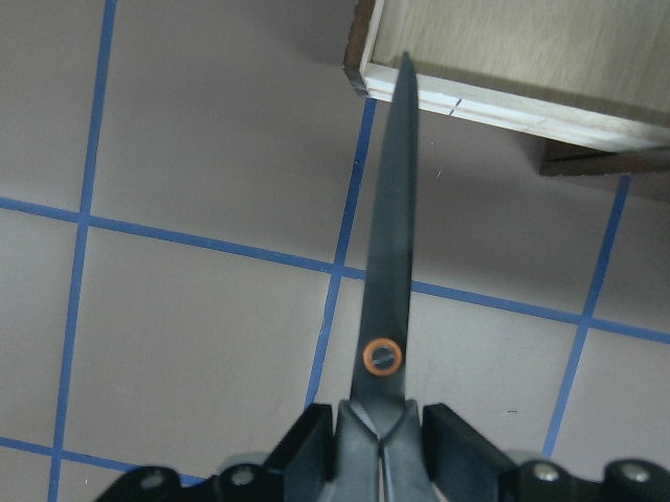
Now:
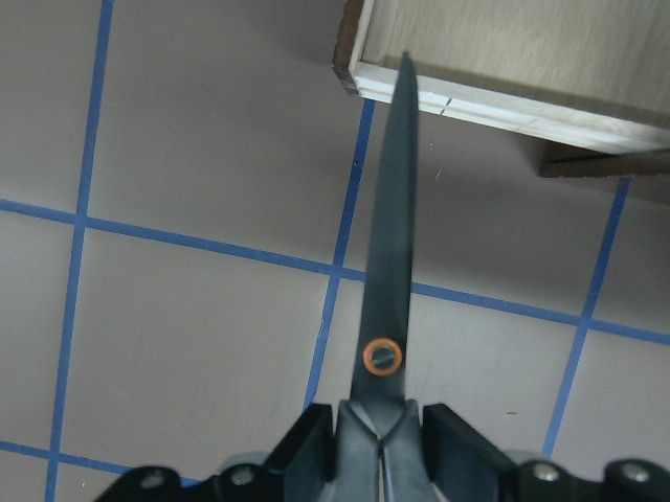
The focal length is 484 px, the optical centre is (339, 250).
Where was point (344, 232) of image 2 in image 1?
[346, 231]
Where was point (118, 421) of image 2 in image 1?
[121, 419]
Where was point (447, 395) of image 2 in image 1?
[448, 394]
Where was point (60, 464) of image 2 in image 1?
[63, 461]
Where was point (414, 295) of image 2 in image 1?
[414, 294]
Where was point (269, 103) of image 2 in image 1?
[271, 102]
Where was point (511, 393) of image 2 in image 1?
[511, 392]
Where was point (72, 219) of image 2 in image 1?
[76, 217]
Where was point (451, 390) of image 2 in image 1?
[452, 389]
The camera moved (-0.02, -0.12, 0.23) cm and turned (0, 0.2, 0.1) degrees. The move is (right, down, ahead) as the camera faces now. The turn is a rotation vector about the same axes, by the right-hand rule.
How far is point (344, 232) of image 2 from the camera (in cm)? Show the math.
Match in image 1: (346, 231)
Lens distortion: small
Corrected for the turn = (346, 231) rotated by (0, -0.2, -0.1) degrees = (344, 231)
Shift in y = 231 − 232 = -1 px, too small to triangulate
Depth ≈ 44.5 cm
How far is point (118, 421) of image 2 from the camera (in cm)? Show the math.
Match in image 1: (121, 419)
Lens distortion: small
Corrected for the turn = (121, 419) rotated by (0, -0.2, -0.1) degrees = (119, 420)
Shift in x = 119 − 118 = 1 px, too small to triangulate
Depth ≈ 47.7 cm
